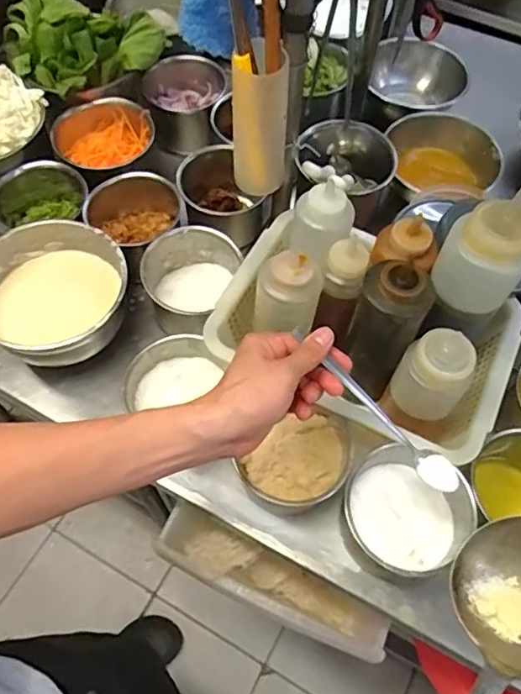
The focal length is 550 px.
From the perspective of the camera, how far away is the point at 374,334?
1.821 feet

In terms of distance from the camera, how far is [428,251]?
0.554 m

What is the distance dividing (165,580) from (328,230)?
107.8 centimetres

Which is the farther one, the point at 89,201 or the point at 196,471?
the point at 89,201

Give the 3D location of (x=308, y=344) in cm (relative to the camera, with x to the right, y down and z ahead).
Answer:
(4.0, -0.2, 45.6)

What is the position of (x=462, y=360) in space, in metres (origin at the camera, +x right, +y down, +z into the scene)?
(0.185, 0.012, 0.507)

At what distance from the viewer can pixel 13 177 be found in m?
0.738

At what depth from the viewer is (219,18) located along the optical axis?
54.1 centimetres

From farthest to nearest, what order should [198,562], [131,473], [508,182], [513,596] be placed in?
1. [508,182]
2. [198,562]
3. [513,596]
4. [131,473]

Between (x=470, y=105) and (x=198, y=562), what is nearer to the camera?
(x=198, y=562)

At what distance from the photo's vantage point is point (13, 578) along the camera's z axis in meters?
1.337

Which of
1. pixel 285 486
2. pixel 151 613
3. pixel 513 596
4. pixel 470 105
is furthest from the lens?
pixel 151 613

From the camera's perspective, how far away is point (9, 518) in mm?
380

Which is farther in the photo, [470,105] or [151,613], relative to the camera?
[151,613]

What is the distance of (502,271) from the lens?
0.497 metres

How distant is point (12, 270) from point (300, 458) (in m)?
0.419

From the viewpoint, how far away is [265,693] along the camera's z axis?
4.110 feet

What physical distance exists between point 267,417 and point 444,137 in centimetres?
61.2

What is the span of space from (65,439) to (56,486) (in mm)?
32

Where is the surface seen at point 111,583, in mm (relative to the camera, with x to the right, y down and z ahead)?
(-363, 576, 1348)

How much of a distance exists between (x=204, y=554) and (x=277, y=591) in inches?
5.40

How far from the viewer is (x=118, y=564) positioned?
1.374 metres

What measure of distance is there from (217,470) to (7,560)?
1017mm
